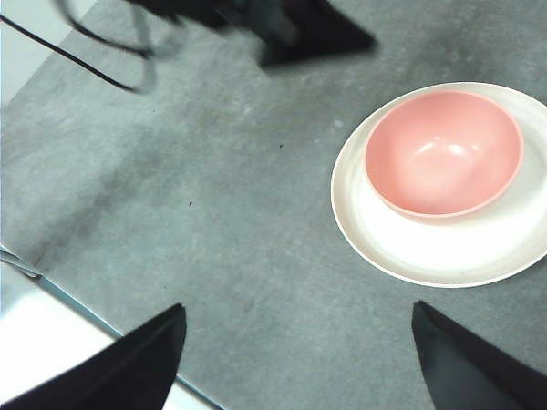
* **fingertips to the white plate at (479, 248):** 25.7 cm
* **fingertips → the bowl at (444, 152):** 31.0 cm
